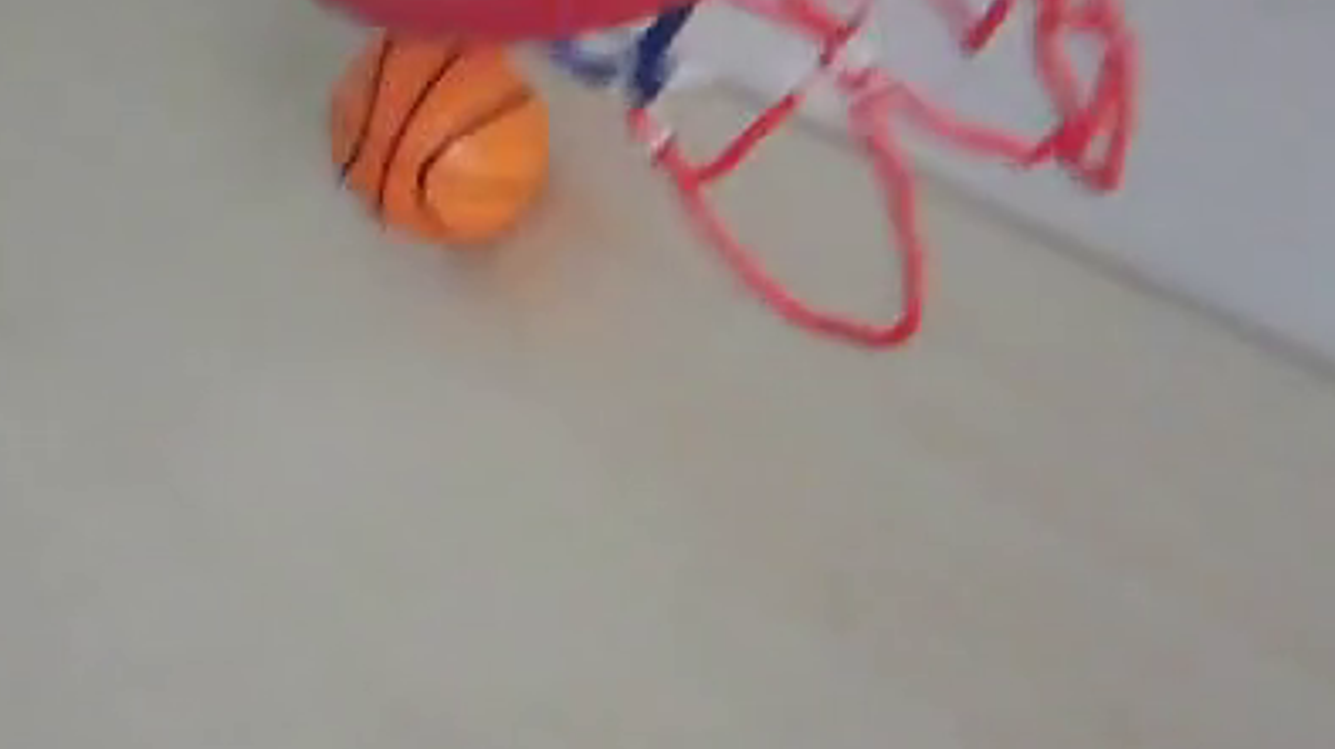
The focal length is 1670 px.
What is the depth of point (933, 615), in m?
0.35
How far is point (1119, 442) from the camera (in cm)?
35.5
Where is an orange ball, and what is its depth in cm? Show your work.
Location: (442, 140)
Edge pixels: (333, 129), (545, 152)
Apparent size = √((545 - 333)² + (152 - 129)²) = 213 px
True size ≈ 6.0 cm
Distance from the camera = focal length × true size / apparent size = 1670 × 6.0 / 213 = 47.0 cm
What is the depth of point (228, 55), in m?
0.59
